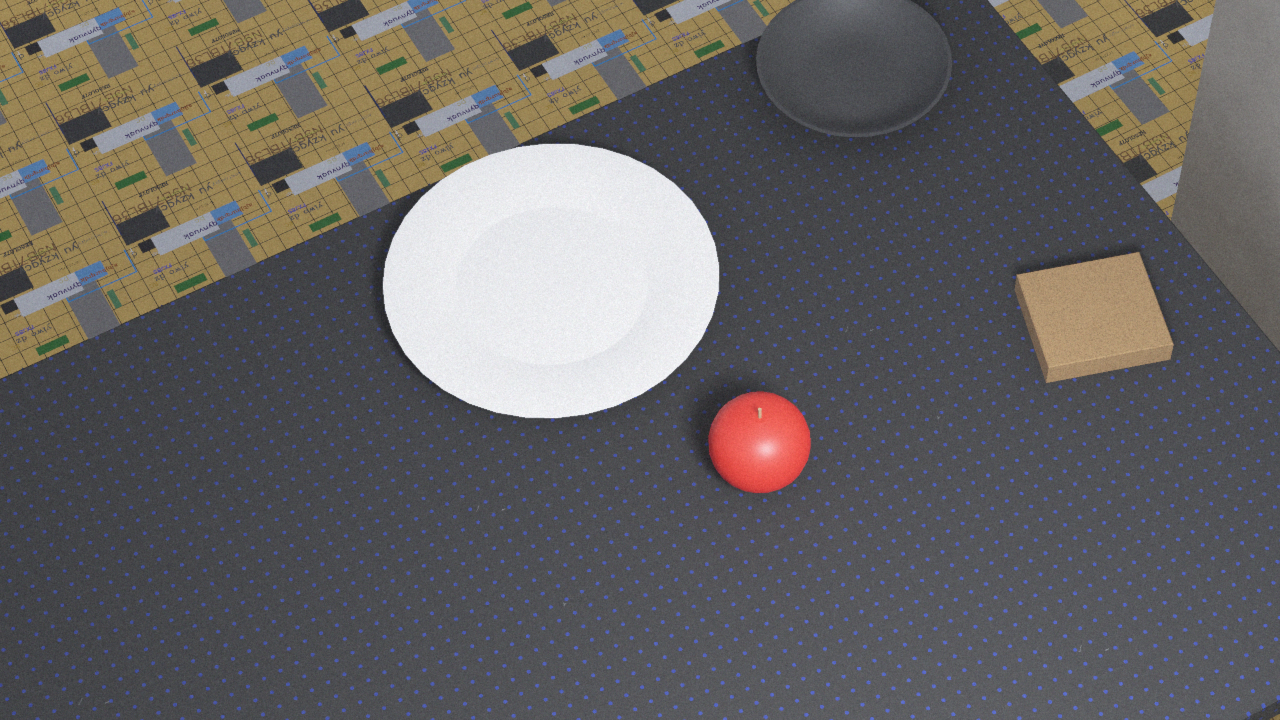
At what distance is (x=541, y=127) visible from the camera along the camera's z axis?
3345 millimetres

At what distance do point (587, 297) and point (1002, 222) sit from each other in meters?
0.325

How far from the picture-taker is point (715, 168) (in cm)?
228.5

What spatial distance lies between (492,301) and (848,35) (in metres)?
0.377

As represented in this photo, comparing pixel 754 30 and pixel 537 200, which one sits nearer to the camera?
pixel 537 200

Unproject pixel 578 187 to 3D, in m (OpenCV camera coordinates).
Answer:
(-0.048, -0.133, 2.267)

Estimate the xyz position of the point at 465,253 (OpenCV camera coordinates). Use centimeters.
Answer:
(-13.3, -8.1, 224.1)

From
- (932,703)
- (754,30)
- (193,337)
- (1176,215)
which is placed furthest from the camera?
(754,30)

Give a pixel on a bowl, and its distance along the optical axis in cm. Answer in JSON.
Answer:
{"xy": [854, 64], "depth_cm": 233.4}

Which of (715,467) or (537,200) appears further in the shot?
(537,200)

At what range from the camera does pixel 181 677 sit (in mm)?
2049

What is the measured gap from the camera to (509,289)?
2.221m

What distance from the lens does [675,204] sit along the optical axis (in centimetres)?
225.0

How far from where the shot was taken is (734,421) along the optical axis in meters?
2.078

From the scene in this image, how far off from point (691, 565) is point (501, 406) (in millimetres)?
189

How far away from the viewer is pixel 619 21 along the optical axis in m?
3.429

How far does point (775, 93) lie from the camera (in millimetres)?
2300

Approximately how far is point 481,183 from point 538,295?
11.1cm
